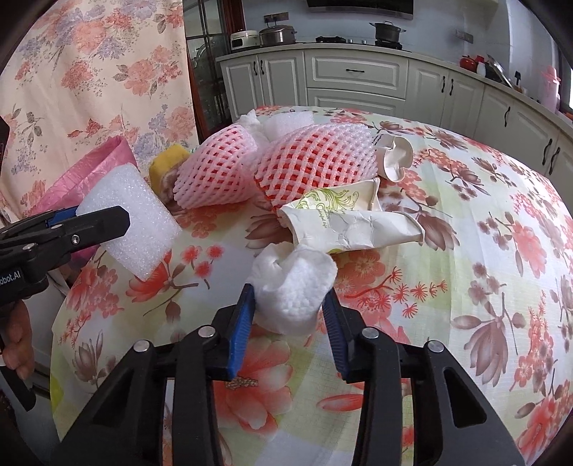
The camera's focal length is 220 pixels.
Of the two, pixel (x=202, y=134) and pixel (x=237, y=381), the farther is pixel (x=202, y=134).
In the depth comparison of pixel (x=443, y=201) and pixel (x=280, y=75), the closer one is pixel (x=443, y=201).
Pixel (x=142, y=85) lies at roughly 15.8 in from the camera.
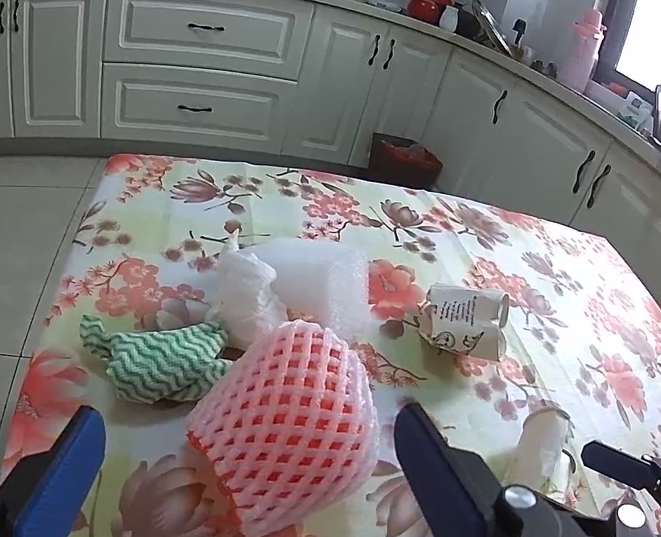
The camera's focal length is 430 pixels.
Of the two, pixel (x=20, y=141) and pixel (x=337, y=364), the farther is pixel (x=20, y=141).
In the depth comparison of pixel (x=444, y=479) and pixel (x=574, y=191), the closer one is pixel (x=444, y=479).
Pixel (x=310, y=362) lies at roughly 7.4 in from the camera.
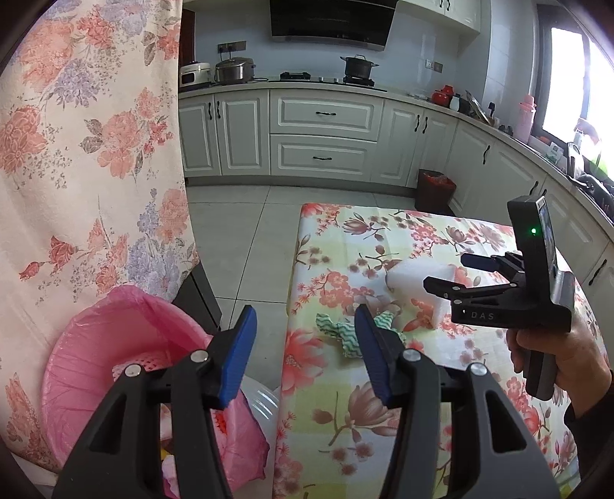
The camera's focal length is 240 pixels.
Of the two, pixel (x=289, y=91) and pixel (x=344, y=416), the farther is pixel (x=289, y=91).
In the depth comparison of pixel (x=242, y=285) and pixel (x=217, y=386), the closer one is pixel (x=217, y=386).
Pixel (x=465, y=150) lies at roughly 47.9 in from the camera.
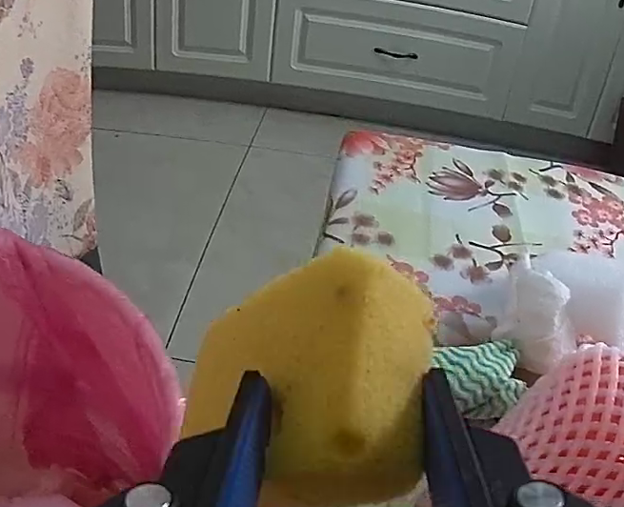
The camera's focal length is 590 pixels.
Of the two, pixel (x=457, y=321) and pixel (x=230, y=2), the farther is pixel (x=230, y=2).
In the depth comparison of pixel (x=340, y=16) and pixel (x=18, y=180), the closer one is pixel (x=18, y=180).
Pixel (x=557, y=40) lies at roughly 60.6 in from the camera.
